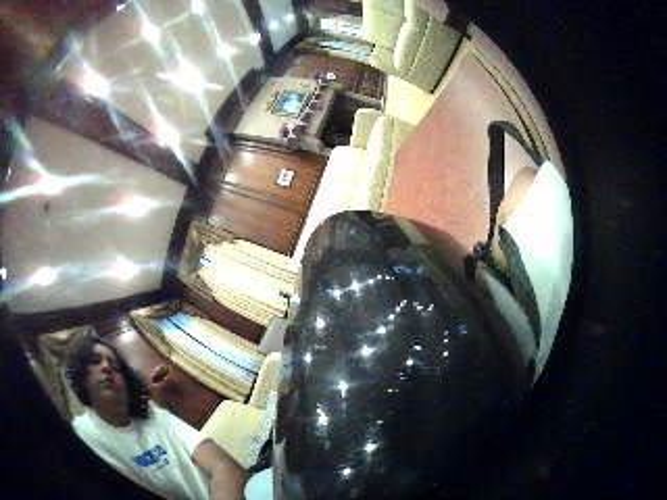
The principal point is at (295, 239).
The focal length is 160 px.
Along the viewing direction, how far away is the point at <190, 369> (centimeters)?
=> 197.7 cm
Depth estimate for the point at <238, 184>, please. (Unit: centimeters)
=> 330.6 cm
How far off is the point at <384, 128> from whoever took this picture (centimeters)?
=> 106.0 cm
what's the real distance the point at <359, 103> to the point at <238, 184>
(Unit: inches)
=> 123.6 in
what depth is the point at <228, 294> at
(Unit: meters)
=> 3.162 m
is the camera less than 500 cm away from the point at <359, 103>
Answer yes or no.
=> Yes
